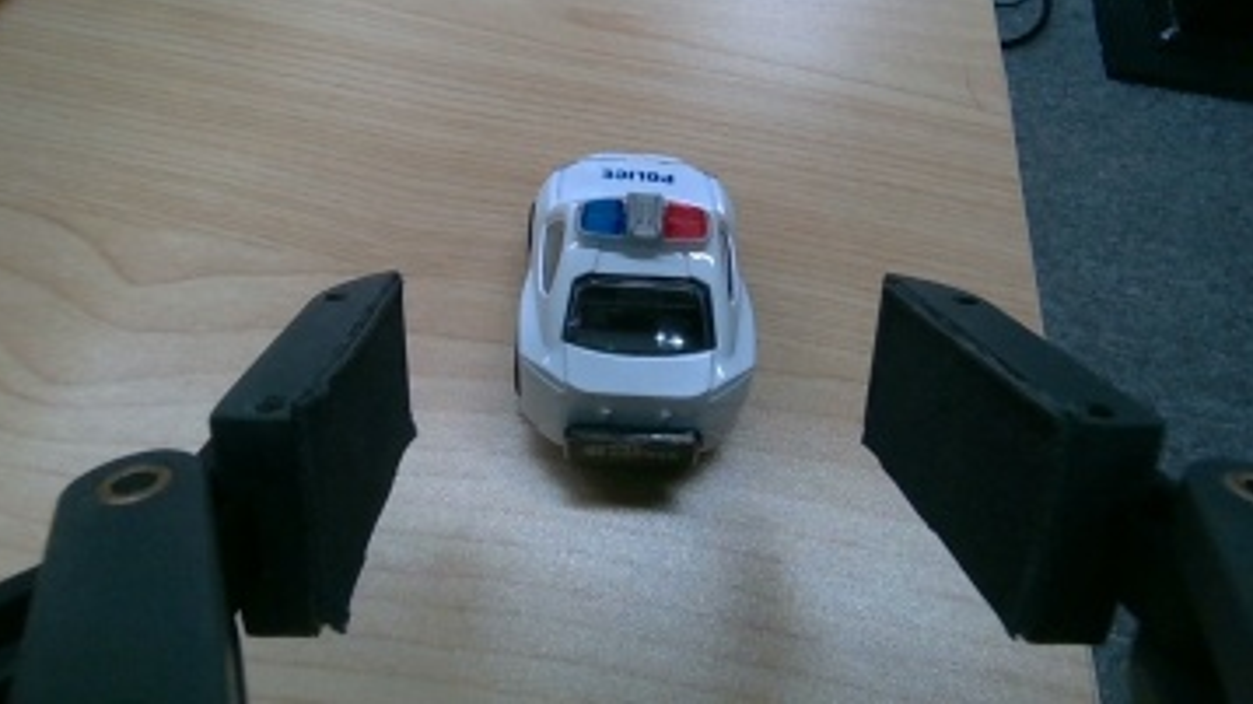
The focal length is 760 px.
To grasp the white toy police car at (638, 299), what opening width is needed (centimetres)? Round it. approx. 4 centimetres
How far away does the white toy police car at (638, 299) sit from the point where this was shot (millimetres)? approx. 124 millimetres
